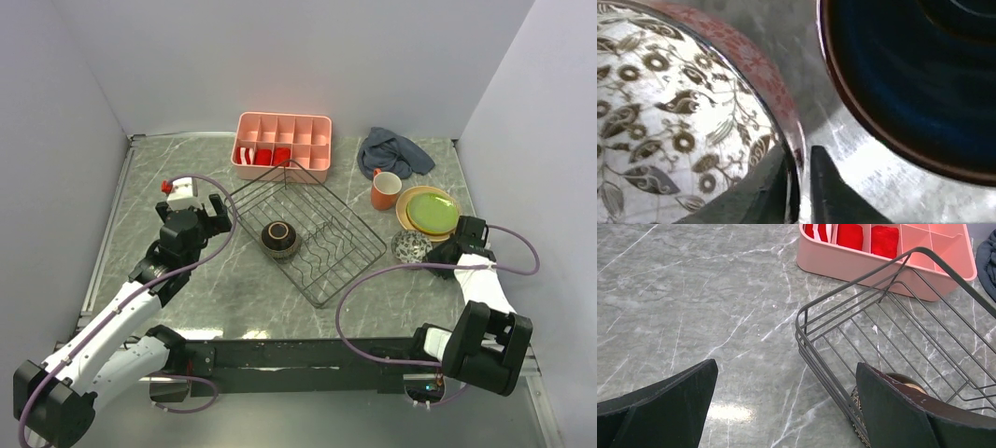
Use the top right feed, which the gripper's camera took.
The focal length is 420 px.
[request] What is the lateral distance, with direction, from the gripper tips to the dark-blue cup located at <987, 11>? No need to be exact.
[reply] 0.06 metres right.
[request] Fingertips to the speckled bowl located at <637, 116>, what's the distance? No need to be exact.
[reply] Close to 0.09 metres.
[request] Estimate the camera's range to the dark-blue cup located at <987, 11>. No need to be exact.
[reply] 0.13 metres, roughly.
